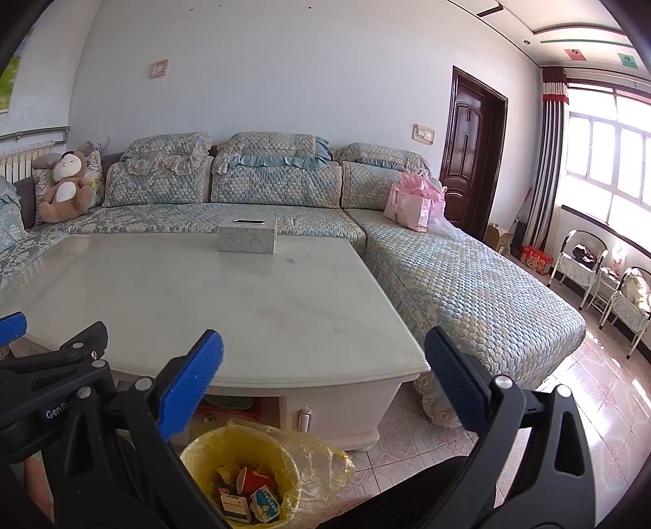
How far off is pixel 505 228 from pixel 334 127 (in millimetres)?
2663

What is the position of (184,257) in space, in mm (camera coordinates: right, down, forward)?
(-450, -11, 707)

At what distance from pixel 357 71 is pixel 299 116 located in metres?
0.699

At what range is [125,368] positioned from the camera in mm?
308

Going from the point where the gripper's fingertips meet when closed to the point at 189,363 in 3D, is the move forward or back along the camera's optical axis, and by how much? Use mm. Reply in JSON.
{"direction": "back", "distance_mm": 43}

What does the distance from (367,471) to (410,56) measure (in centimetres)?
298.5

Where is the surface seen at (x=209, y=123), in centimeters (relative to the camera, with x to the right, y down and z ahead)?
(-95.4, -113.0, 166.1)

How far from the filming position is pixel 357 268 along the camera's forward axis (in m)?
0.786

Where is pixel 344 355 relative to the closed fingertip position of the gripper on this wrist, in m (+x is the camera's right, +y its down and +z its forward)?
(0.034, 0.139, 0.316)

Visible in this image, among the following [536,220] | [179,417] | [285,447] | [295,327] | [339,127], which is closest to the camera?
[179,417]

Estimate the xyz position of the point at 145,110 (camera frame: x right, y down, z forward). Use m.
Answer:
(-1.571, -1.315, 1.454)

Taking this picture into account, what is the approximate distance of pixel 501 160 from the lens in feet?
7.741

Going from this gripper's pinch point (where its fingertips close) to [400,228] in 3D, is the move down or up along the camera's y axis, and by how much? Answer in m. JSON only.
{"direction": "up", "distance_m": 0.240}

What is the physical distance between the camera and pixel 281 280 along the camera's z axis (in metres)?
0.671

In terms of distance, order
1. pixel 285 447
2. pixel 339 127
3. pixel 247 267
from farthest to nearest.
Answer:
pixel 339 127 > pixel 247 267 > pixel 285 447

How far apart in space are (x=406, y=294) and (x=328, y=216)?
0.802 m

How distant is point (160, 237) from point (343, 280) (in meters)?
0.733

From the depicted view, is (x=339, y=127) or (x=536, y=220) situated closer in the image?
(x=339, y=127)

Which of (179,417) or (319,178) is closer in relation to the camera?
(179,417)

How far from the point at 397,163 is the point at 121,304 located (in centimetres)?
204.4

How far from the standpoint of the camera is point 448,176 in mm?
2571

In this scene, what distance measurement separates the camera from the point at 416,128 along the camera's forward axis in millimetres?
2062

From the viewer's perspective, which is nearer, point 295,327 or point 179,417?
point 179,417

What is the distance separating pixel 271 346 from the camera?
0.442 metres

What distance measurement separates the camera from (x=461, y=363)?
0.285 ft

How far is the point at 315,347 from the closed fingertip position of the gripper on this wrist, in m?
0.350

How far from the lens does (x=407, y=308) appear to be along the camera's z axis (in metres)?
0.893
